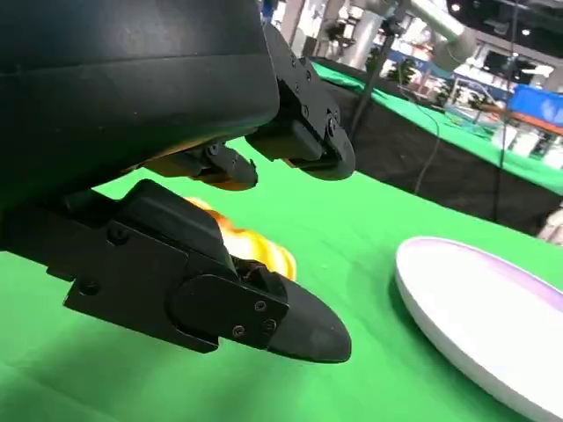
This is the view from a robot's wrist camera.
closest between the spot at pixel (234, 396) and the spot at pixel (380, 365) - The spot at pixel (234, 396).
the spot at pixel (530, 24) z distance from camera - 477.6 cm.
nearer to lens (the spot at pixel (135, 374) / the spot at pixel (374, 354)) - The spot at pixel (135, 374).
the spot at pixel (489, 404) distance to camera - 20.3 cm.
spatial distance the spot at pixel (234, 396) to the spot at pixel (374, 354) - 9.4 cm.
